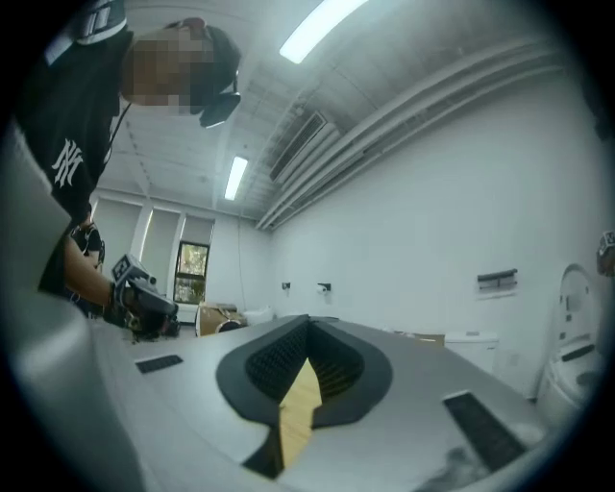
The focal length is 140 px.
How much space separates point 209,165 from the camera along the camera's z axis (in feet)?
6.90

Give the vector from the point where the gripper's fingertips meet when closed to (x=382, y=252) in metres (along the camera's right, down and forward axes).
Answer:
(0.727, 0.020, 1.218)

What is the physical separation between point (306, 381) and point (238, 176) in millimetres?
2356

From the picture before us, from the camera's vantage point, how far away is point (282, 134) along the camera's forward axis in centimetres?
164.5

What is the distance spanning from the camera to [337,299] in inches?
67.20

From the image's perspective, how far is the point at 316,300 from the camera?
201.7 centimetres

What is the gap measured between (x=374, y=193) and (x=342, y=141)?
0.65 metres

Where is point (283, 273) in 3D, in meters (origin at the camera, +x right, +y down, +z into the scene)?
(-0.498, 0.582, 2.902)

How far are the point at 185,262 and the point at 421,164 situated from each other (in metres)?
4.35

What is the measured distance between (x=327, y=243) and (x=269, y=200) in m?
1.76

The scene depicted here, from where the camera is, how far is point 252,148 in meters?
1.84

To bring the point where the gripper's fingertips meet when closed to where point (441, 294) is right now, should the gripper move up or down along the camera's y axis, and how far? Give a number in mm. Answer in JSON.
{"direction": "down", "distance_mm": 329}

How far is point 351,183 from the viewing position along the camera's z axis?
1733 mm

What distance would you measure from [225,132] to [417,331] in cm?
295.0

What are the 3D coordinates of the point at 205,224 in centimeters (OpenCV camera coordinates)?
(-254.3, -50.0, 314.2)

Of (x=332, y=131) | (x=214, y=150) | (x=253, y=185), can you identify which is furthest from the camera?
(x=253, y=185)

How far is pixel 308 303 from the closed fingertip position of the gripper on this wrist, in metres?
2.21

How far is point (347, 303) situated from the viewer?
1585 millimetres

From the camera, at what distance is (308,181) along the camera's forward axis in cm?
207.5

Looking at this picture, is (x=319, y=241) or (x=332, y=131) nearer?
(x=332, y=131)

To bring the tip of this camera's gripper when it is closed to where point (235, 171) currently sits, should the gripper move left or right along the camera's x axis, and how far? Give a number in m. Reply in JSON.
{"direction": "left", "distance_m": 1.017}

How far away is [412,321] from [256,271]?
3.32 metres

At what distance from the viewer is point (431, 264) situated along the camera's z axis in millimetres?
952

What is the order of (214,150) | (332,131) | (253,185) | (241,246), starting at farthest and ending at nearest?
(241,246) > (253,185) > (214,150) > (332,131)

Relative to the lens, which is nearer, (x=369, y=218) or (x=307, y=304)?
(x=369, y=218)

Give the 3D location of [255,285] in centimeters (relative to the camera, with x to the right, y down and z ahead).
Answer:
(-130.7, 101.0, 338.8)

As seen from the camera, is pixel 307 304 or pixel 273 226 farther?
pixel 273 226
